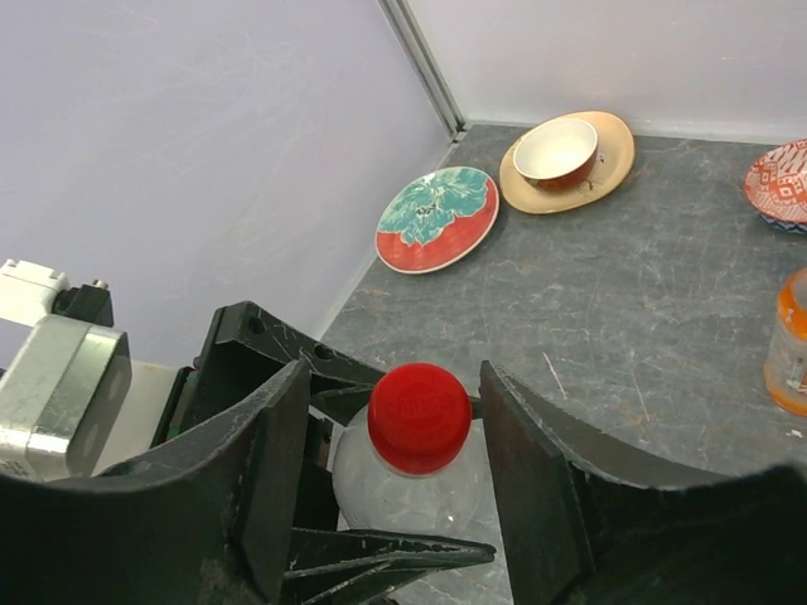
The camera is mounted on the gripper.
What's the straight-line gap from fingertip to the red cap, in inches? Tell me briefly.
The gap between the jaw tips and the red cap is about 0.6 inches.

